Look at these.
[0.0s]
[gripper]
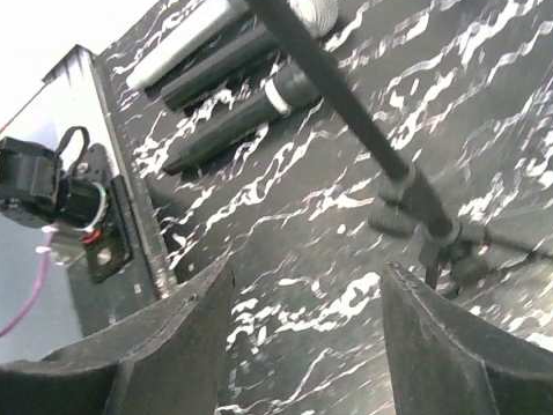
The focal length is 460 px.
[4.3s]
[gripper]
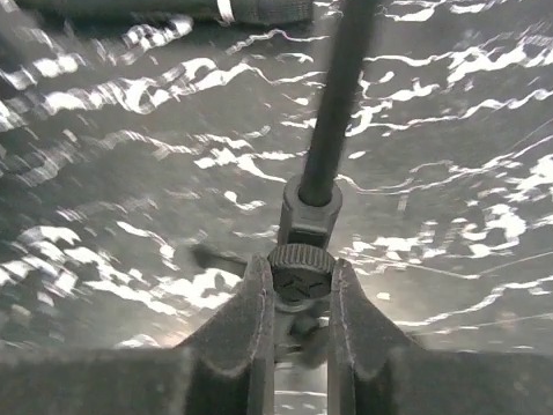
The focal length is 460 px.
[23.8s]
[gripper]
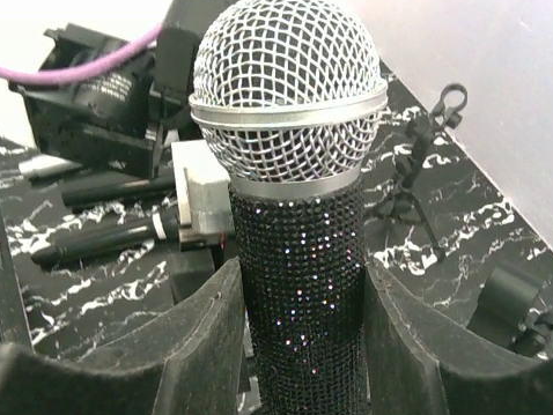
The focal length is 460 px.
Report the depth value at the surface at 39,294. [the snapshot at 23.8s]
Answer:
0.618m.
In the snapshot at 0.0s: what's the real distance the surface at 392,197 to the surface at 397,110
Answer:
0.213m.
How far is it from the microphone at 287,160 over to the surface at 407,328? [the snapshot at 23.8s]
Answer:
0.047m.
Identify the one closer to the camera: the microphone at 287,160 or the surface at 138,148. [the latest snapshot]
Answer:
The microphone at 287,160.
